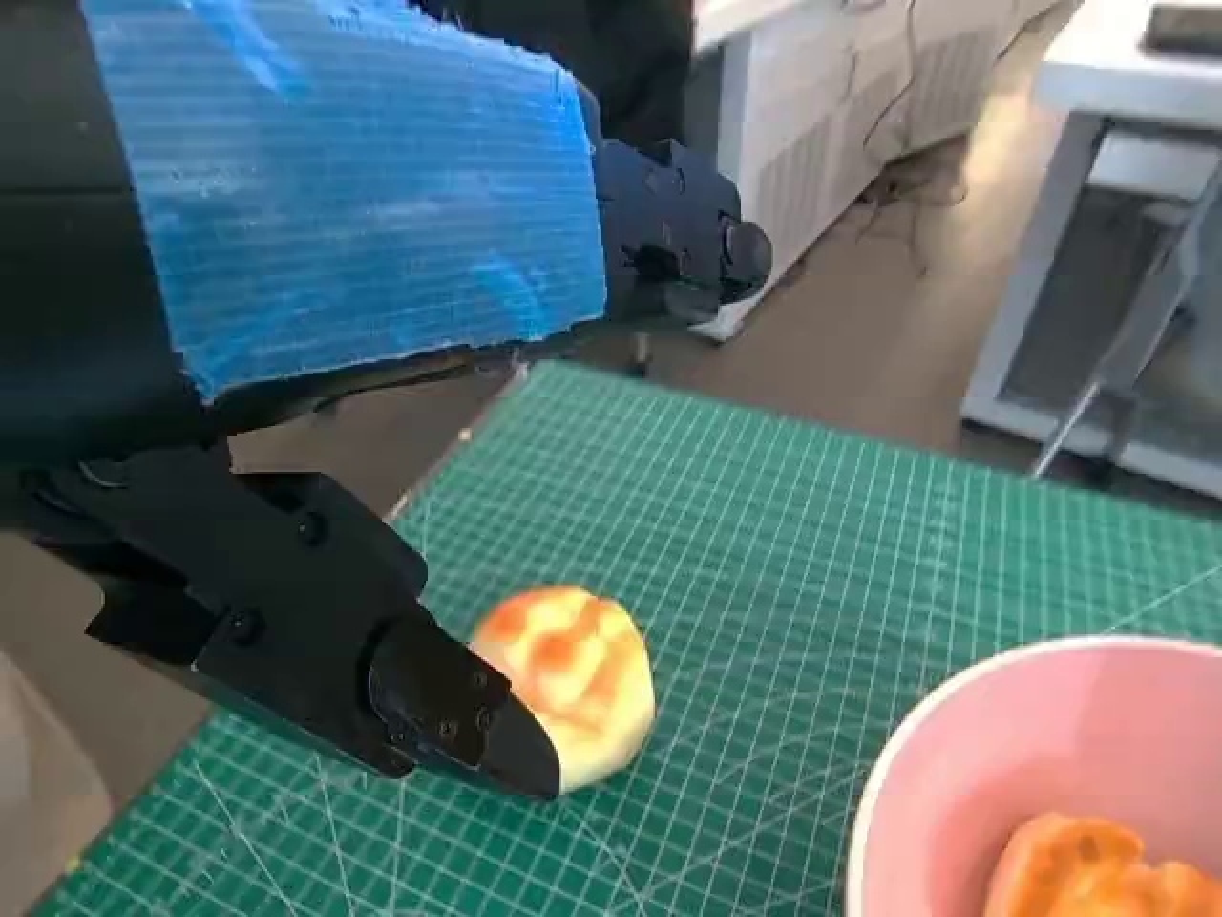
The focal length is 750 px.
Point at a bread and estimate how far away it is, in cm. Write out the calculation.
Position in the image: (569, 650)
Endpoints: (526, 592), (630, 759)
Apparent span = √((630 - 526)² + (759 - 592)²) = 197 px
Actual span ≈ 7.3 cm
Distance from the camera = focal length · actual span / apparent span = 750 · 7.3 / 197 = 27.8 cm
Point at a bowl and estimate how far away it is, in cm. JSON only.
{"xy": [1093, 725], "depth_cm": 22.6}
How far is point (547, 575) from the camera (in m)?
0.360
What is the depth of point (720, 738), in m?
0.296
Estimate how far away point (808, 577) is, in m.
0.360
